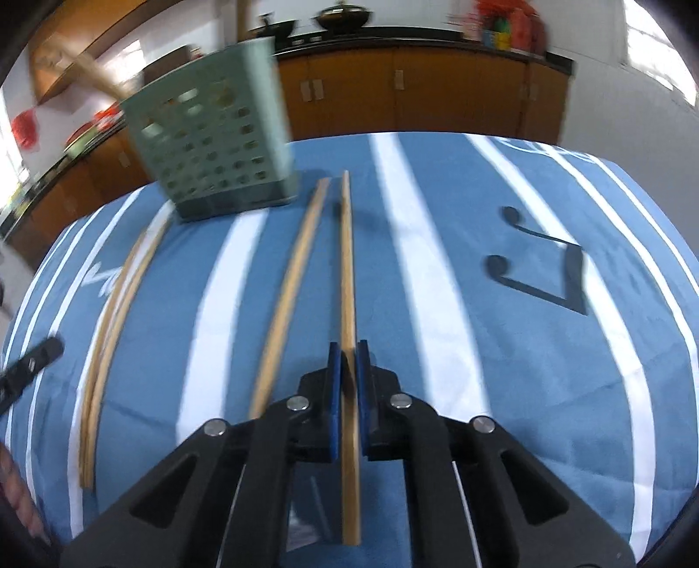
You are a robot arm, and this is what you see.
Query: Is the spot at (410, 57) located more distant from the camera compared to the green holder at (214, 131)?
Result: yep
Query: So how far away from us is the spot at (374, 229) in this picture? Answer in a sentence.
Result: In this image, the depth of the spot at (374, 229) is roughly 19 centimetres.
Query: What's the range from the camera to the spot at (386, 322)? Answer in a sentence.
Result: In camera coordinates, the spot at (386, 322) has a depth of 14 centimetres.
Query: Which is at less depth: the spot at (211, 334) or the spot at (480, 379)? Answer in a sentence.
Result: The nearer to the camera, of the spot at (211, 334) and the spot at (480, 379), is the spot at (480, 379).
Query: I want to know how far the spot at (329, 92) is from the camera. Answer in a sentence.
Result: In camera coordinates, the spot at (329, 92) has a depth of 103 centimetres.
